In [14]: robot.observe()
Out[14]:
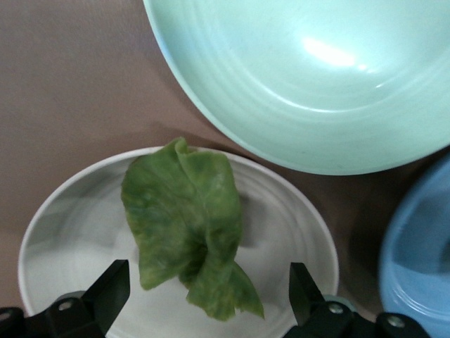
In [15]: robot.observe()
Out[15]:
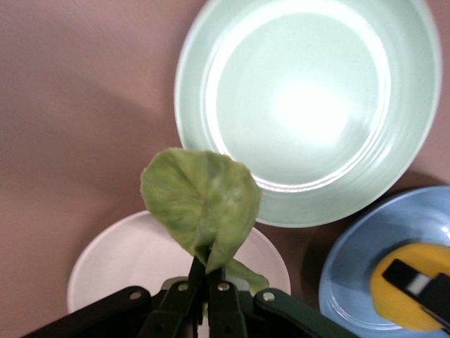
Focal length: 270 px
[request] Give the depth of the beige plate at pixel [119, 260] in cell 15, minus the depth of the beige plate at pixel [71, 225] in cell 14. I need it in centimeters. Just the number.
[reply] 7.6
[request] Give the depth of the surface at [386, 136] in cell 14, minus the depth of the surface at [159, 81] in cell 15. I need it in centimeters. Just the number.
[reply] -6.5
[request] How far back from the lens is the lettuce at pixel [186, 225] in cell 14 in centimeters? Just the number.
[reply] 15.7
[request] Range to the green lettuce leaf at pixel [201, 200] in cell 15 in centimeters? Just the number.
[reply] 13.9
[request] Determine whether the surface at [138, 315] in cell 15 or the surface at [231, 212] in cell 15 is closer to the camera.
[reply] surface at [138, 315] in cell 15
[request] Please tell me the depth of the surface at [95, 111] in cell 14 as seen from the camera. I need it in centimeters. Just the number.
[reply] 15.6
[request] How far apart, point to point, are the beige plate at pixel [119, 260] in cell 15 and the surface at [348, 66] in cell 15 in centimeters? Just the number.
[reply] 25.2
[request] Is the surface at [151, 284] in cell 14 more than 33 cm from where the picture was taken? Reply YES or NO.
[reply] NO.
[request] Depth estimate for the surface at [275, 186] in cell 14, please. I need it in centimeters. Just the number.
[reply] 15.6
